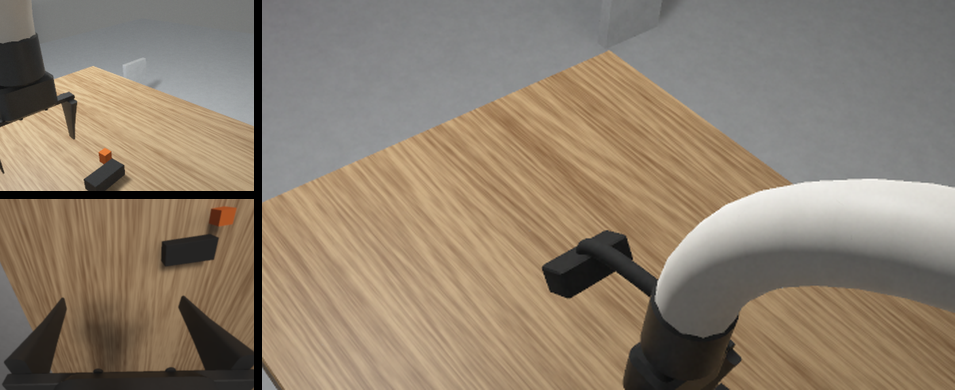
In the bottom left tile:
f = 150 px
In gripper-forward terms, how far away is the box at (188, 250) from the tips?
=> Around 10.9 cm
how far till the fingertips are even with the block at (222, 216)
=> Around 11.0 cm
